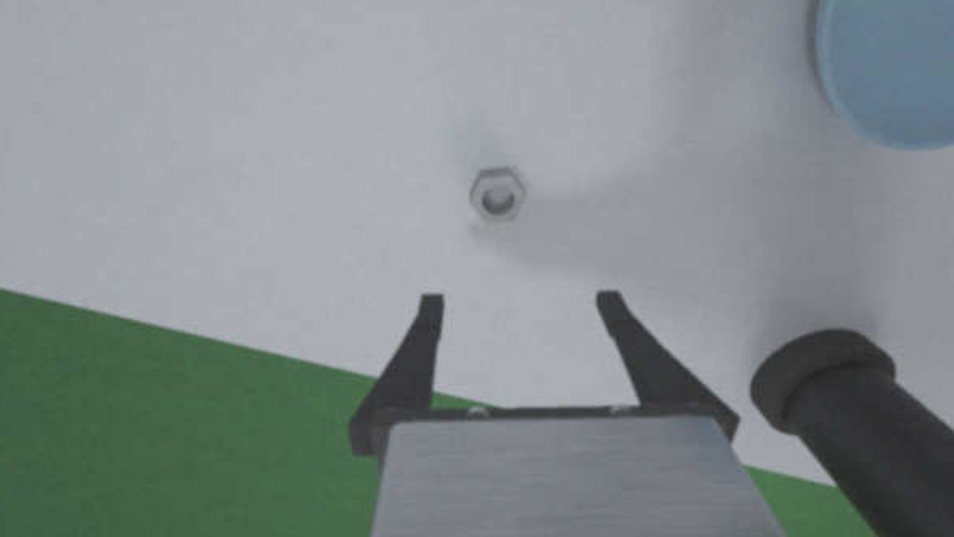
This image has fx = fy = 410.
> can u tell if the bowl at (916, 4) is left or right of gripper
right
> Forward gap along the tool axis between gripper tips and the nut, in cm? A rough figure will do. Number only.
7
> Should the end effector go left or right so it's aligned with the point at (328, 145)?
left
